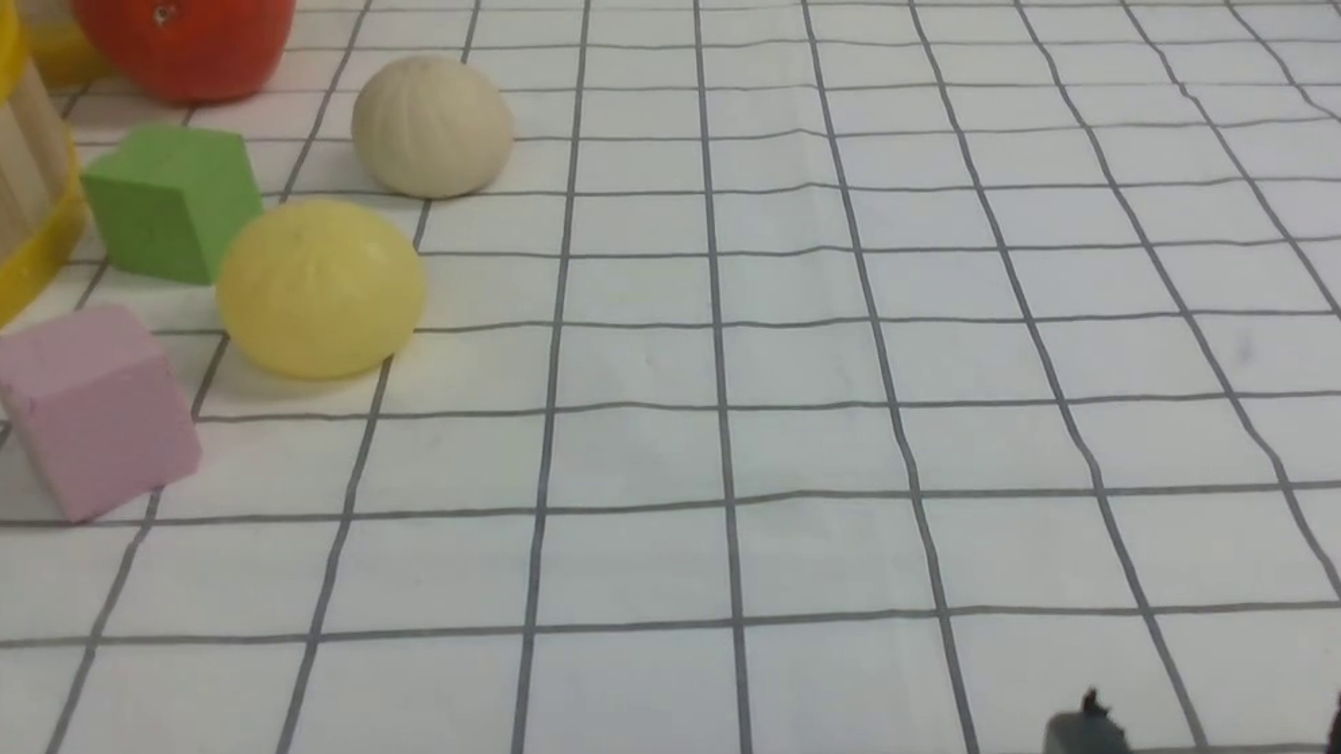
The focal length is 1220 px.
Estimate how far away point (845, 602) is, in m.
0.286
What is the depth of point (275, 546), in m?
0.297
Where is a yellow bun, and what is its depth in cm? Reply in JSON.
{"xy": [321, 281], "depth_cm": 32.5}
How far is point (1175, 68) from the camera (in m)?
0.498
